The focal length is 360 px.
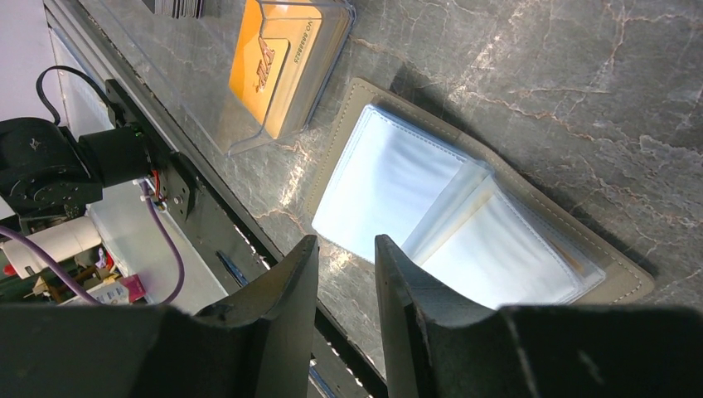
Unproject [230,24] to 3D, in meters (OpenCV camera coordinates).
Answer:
(-0.089, -0.130, 0.264)

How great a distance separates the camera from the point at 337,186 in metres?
0.202

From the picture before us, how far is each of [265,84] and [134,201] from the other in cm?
46.2

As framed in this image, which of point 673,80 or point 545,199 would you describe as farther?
point 545,199

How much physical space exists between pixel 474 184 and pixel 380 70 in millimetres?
80

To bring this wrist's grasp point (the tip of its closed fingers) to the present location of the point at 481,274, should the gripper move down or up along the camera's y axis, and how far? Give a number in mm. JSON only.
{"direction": "down", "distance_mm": 19}

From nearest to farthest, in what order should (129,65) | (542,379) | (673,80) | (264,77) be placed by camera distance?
(542,379)
(673,80)
(264,77)
(129,65)

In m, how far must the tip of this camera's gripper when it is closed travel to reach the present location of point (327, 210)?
0.067

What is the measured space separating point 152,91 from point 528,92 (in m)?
0.388

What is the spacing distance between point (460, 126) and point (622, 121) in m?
0.064

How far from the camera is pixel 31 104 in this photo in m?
0.628

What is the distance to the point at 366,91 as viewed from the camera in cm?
19.3

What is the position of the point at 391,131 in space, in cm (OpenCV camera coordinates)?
(2.0, -3.3, 17.0)

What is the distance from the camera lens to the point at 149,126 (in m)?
0.422

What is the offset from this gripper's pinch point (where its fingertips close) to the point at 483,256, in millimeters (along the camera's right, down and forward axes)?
(65, 10, 21)

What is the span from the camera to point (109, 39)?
16.79 inches

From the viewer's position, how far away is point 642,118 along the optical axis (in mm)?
129

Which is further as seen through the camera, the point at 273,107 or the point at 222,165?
the point at 222,165

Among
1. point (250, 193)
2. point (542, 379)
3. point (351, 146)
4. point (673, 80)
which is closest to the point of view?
point (542, 379)

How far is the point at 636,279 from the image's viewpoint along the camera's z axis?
0.143m

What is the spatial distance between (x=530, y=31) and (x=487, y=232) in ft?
0.284

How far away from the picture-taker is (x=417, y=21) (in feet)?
0.561

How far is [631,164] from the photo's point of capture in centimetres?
13.6

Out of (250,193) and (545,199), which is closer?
(545,199)

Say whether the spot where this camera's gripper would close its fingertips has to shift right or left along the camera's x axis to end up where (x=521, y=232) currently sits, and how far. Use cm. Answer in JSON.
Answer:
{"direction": "right", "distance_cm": 7.5}

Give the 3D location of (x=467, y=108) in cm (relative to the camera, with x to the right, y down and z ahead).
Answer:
(5.6, -4.4, 17.0)

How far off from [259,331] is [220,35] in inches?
11.08
